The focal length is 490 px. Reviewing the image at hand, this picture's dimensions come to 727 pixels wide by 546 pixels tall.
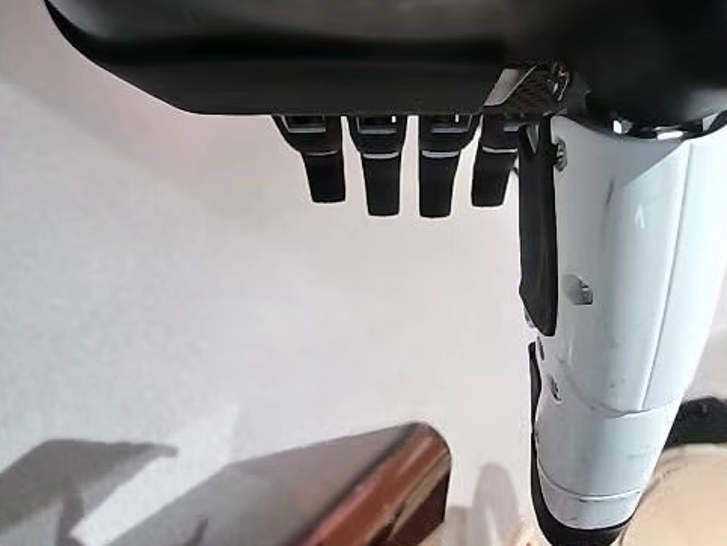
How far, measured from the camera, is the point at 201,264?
75.1cm

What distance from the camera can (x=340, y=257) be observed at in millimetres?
926

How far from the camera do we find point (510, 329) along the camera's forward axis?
3.783ft

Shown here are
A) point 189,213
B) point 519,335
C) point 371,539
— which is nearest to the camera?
point 371,539

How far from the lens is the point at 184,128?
0.853 meters

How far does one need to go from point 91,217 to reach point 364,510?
1.842 ft

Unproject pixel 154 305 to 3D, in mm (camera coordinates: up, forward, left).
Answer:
(-42, 684, 275)

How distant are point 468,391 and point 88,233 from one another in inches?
27.53

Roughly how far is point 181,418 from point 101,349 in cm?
12.6

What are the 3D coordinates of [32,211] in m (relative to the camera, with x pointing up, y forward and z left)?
(0.078, 0.647, 0.410)

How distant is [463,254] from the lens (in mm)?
1180

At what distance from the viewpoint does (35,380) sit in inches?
22.47

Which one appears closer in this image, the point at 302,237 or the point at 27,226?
the point at 27,226

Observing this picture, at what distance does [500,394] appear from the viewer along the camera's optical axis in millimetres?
1018

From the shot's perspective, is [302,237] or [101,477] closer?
[101,477]

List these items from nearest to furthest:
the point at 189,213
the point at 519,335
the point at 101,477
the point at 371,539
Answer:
the point at 371,539
the point at 101,477
the point at 189,213
the point at 519,335

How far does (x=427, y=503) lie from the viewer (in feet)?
1.211

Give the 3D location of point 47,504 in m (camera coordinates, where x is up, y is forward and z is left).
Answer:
(-0.229, 0.530, 0.311)

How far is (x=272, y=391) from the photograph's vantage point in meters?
0.726

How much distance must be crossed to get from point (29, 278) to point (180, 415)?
238 millimetres

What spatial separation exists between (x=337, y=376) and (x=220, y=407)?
0.633 ft

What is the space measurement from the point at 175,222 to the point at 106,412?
28.5 cm
